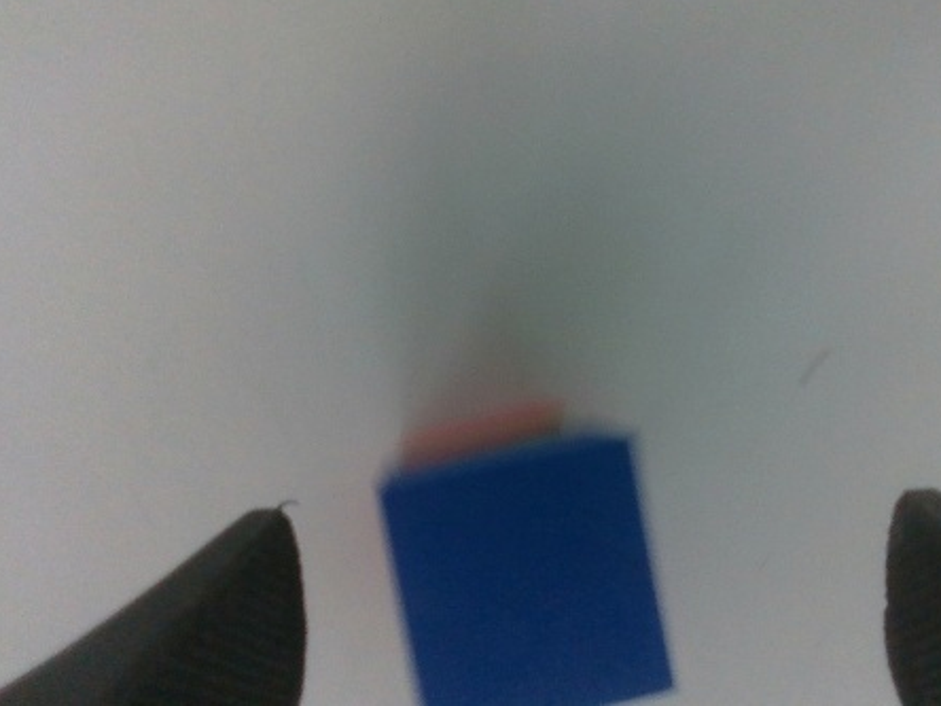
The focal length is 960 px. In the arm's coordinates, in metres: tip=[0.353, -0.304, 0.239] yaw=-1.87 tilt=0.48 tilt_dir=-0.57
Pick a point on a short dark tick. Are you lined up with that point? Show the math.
Short dark tick: at (814, 367)
Where the gripper would land: (501, 462)
Error right in the image ≈ 0.115 m
Error up in the image ≈ 0.029 m
Image right, in the arm's axes = (cos(yaw), sin(yaw)) = (cos(-1.87), sin(-1.87)) = (-0.295, -0.956)
Image up, in the arm's axes = (-sin(yaw), cos(yaw)) = (0.956, -0.295)
Move = error right * image right + error up * image up = 0.115 * (-0.295, -0.956) + 0.029 * (0.956, -0.295) = (-0.006, -0.118) m
Goal = tip + move = (0.353, -0.304) + (-0.006, -0.118) = (0.347, -0.422) m
Distance to move = sqrt((-0.006)^2 + (-0.118)^2) = 0.118 m
Lined up (within 0.02 m)? 0.118 >= 0.02, so no
